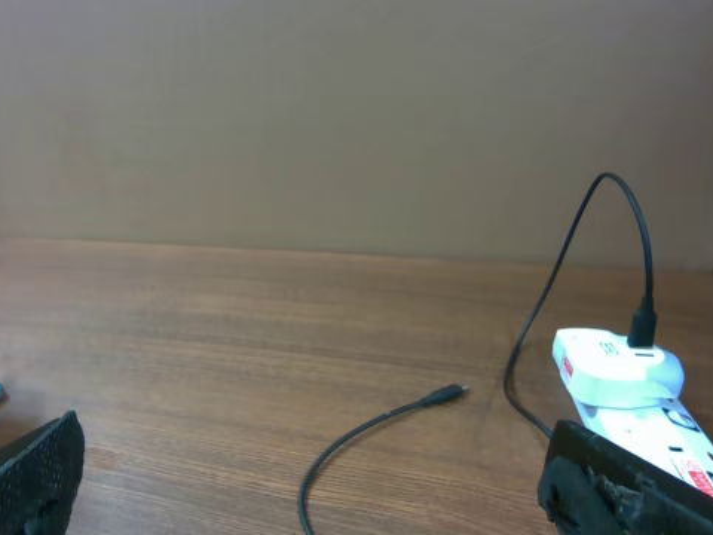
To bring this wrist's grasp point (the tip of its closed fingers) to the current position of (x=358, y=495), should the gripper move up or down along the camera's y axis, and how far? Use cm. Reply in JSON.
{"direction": "down", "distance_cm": 10.8}

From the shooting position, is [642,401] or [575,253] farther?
[575,253]

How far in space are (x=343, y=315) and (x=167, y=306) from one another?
197mm

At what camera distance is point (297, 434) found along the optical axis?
1.144 feet

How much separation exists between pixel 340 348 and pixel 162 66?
419 mm

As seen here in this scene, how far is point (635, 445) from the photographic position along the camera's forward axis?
311mm

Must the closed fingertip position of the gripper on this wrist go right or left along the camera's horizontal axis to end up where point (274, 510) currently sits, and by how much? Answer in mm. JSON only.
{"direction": "left", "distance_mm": 42}

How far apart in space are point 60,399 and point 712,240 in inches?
27.21

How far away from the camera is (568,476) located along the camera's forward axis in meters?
0.091

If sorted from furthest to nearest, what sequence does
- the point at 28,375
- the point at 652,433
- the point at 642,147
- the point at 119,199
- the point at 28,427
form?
the point at 119,199
the point at 642,147
the point at 28,375
the point at 28,427
the point at 652,433

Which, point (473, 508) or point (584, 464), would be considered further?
point (473, 508)

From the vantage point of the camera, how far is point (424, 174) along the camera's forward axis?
591mm

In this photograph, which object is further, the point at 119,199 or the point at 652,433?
the point at 119,199

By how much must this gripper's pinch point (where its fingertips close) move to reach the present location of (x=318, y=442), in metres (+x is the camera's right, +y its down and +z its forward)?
(-0.019, 0.090, 0.247)

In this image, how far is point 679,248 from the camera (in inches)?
23.08

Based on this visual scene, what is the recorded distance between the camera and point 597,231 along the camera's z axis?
0.591 m

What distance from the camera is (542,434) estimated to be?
35.1 centimetres

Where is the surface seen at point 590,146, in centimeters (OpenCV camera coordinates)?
(25.6, -13.3, 55.2)

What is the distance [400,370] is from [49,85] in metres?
0.593

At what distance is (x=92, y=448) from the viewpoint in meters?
0.332

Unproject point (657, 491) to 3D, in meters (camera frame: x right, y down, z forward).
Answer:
(0.041, 0.031, 0.070)

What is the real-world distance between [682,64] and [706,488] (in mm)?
417

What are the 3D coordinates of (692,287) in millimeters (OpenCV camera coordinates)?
(362, 22, 550)

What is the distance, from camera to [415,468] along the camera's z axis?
323mm

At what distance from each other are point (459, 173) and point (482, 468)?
36.0cm

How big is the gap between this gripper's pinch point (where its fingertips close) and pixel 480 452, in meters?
0.274

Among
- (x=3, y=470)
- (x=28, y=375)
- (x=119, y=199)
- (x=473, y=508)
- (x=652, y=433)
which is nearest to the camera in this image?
(x=3, y=470)
